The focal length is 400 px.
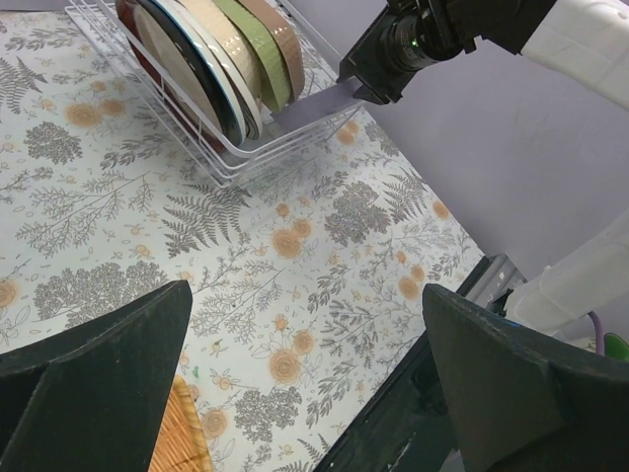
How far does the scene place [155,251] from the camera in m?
0.473

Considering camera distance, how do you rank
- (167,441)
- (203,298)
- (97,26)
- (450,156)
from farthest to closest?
(450,156) → (97,26) → (203,298) → (167,441)

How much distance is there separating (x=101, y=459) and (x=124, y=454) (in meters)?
0.011

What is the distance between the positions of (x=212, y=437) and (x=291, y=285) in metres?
0.210

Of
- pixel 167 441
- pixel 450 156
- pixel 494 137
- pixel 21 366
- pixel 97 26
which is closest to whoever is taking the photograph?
pixel 21 366

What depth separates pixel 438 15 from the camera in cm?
36.6

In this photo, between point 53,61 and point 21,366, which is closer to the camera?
point 21,366

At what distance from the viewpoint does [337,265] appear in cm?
59.7

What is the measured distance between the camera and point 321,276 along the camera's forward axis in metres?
0.575

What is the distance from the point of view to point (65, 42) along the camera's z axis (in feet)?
1.799

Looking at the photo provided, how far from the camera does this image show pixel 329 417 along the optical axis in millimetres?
482

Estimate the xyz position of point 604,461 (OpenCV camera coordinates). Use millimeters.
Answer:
(46, 36, 62)

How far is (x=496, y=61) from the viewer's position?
2.196ft

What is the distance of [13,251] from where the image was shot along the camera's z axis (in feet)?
1.314

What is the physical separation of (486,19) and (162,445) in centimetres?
48.1

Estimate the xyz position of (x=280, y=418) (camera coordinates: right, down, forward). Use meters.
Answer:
(-0.040, 0.211, 0.452)

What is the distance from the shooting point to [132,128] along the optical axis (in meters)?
0.536

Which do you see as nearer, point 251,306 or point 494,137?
point 251,306

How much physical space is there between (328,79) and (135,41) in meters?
0.424

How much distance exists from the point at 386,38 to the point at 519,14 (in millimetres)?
147

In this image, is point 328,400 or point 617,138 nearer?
point 328,400

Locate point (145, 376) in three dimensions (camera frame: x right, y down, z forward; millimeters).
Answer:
(-47, 39, 108)

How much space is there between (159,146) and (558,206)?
66.6 centimetres
